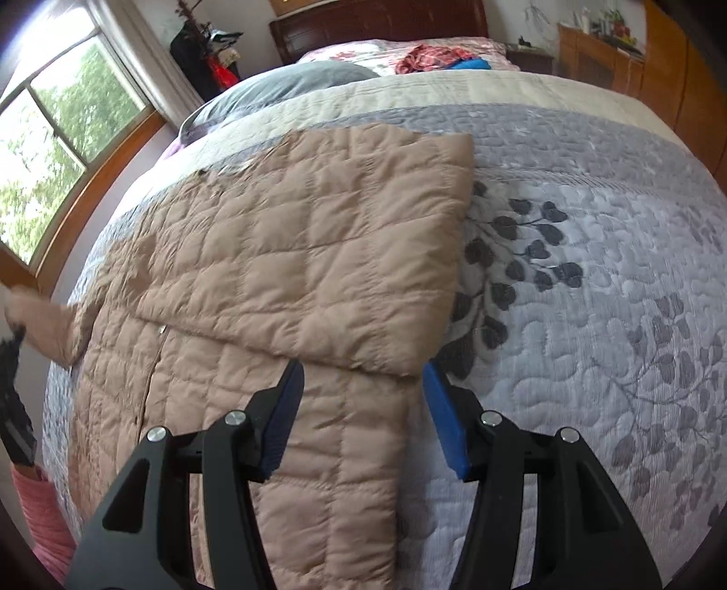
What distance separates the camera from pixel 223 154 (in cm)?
40.4

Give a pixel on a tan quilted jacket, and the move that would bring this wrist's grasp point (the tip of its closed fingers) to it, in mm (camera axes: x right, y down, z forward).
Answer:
(272, 272), offset (-71, -56, 76)

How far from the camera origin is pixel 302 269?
197mm

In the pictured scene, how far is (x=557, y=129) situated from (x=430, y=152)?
0.186 meters

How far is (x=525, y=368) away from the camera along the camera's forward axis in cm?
13.9

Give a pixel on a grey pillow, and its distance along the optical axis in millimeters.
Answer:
[291, 81], 640 millimeters

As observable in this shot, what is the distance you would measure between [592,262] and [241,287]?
275mm

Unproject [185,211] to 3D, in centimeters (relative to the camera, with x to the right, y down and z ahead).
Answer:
(-25.0, -12.2, 31.8)

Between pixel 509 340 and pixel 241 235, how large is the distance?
0.768 ft

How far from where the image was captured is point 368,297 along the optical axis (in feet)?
0.550

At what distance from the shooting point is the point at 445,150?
20.0 cm

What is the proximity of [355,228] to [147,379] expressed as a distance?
0.254 metres

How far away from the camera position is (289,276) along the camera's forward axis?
199mm

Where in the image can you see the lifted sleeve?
(49,327)

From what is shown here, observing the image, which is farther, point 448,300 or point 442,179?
point 442,179

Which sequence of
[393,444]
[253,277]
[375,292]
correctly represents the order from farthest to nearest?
[253,277]
[375,292]
[393,444]

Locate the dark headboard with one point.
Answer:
[376, 22]

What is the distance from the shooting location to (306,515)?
0.426 ft

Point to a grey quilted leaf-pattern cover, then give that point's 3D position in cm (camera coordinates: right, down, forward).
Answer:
[590,272], at (16.5, -1.9, 15.1)

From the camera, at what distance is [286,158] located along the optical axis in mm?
301

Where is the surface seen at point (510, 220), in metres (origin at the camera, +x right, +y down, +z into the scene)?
(0.117, -0.062, 0.193)
